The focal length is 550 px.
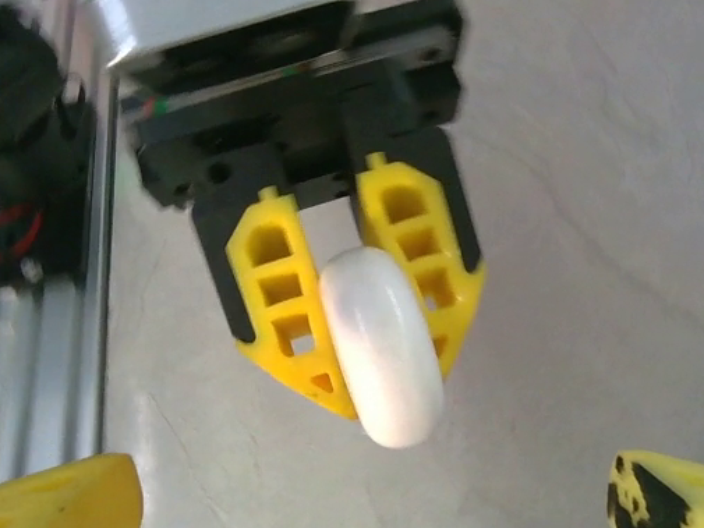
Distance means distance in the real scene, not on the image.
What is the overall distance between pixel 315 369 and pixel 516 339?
267mm

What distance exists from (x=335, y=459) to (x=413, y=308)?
0.233 metres

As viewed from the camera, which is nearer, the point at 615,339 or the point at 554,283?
the point at 615,339

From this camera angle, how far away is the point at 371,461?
0.332 meters

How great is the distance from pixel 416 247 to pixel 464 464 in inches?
9.06

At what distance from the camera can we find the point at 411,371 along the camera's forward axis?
121 millimetres

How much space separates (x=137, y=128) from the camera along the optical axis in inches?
5.42

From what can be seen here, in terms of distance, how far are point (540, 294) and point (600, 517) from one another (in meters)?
0.151

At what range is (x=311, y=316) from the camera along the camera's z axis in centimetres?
13.9

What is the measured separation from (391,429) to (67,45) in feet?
1.955

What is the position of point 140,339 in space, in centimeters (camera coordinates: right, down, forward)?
(-14.7, 5.3, 38.2)

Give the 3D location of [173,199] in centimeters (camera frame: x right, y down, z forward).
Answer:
(-5.3, -1.9, 16.4)

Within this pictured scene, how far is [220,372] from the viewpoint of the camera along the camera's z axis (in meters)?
0.367

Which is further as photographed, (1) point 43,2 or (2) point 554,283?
(1) point 43,2

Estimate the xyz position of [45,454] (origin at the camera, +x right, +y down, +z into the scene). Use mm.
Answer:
(-189, 118, 338)

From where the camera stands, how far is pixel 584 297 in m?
0.392

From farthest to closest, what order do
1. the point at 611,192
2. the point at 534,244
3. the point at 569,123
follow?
the point at 569,123, the point at 611,192, the point at 534,244

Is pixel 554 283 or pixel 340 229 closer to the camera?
pixel 554 283

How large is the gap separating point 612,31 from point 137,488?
63.1 centimetres

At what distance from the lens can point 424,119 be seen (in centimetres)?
17.0

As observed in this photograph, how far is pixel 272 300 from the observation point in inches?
5.63

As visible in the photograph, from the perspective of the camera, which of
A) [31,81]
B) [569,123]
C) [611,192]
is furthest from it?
[569,123]

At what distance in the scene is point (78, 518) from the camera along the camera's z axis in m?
0.076
